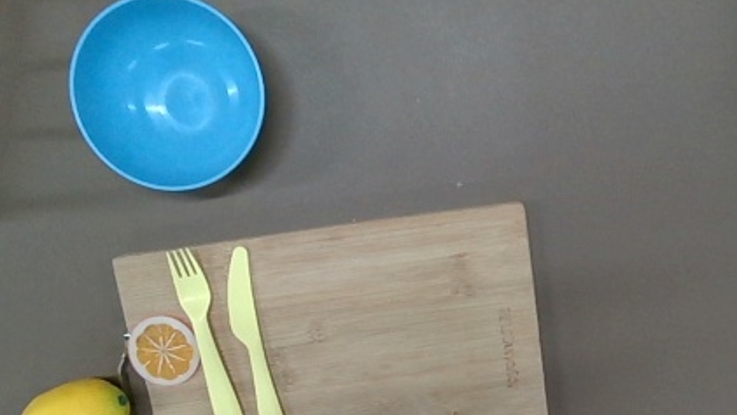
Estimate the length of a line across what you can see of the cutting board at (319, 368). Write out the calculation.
True span ≈ 32.5 cm
Endpoints: (147, 392), (540, 339)
Span in the image = √((540 − 147)² + (392 − 339)²) = 397 px
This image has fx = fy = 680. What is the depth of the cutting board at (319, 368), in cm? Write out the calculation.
Distance = focal length × true span ÷ span in the image = 680 × 32.5 ÷ 397 = 55.7 cm
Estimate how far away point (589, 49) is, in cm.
53.2
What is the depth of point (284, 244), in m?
0.537
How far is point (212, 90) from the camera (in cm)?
51.4
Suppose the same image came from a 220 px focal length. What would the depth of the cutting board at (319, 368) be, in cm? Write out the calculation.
Distance = focal length × true span ÷ span in the image = 220 × 32.5 ÷ 397 = 18.0 cm
